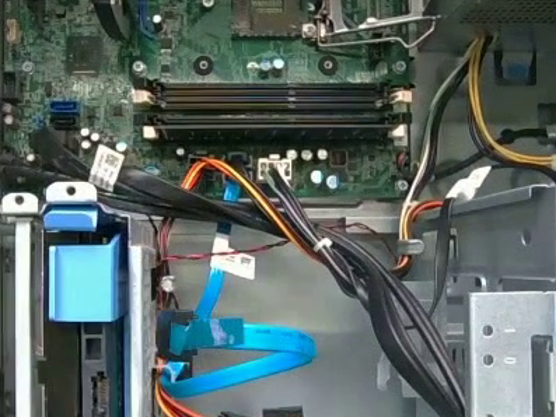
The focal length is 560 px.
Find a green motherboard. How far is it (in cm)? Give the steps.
Pixel: (217, 72)
Edges: (4, 53), (408, 53)
Span in the image = 408 - 4 = 404 px
True span: about 24.5 cm
Depth = focal length * true span / span in the image = 560 * 24.5 / 404 = 34.0 cm
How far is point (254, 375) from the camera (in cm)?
23.7
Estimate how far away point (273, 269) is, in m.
0.35
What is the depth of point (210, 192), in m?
0.32
